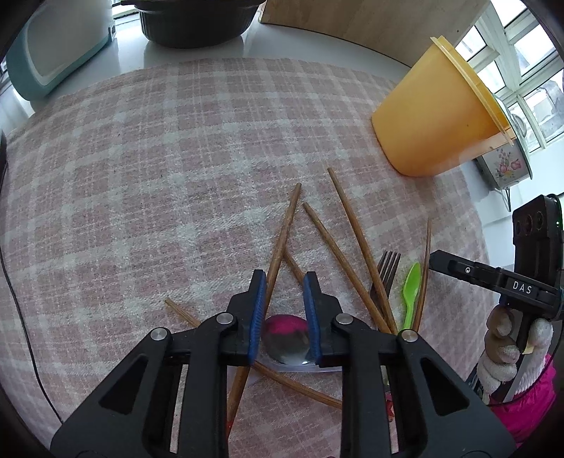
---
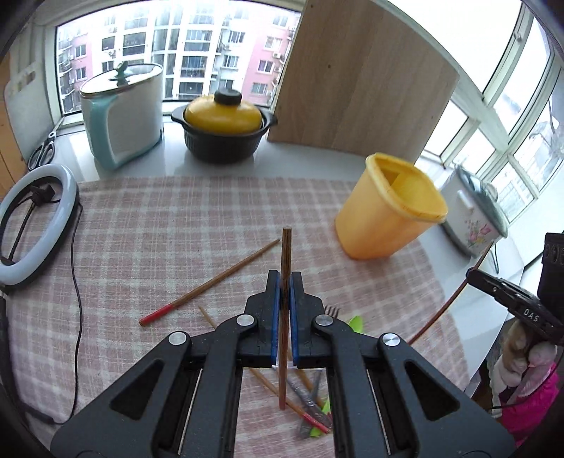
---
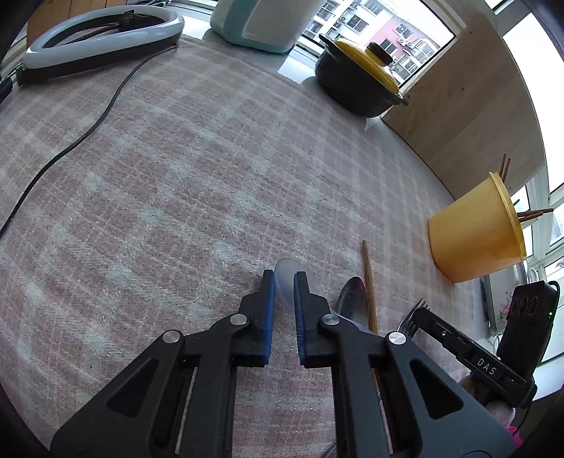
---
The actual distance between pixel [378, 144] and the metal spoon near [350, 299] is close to 0.264 m.
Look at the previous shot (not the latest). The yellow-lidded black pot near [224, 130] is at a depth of 0.323 m.
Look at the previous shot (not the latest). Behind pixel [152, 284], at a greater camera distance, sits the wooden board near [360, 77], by 0.173 m.
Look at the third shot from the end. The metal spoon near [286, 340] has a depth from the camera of 0.126 m.
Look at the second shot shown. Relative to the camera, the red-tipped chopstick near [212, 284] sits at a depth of 0.247 m.
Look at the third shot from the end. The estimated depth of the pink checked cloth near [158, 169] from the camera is 0.136 m.
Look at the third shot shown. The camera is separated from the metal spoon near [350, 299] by 0.140 m.
